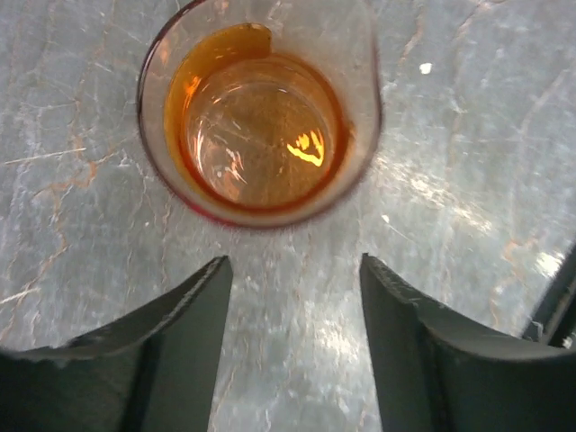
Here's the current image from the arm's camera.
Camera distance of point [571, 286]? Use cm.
The camera is 26.2 cm from point [571, 286].
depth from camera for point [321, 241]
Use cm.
It's roughly 24.7 cm from the lens.
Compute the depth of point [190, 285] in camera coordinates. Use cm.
11.1 cm or so.
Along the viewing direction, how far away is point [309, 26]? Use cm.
Depth: 23.8 cm.
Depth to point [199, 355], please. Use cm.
About 10.2 cm from the camera.
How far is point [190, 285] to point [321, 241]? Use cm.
Roughly 14.5 cm in a straight line.
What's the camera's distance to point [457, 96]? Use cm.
Roughly 24.7 cm.
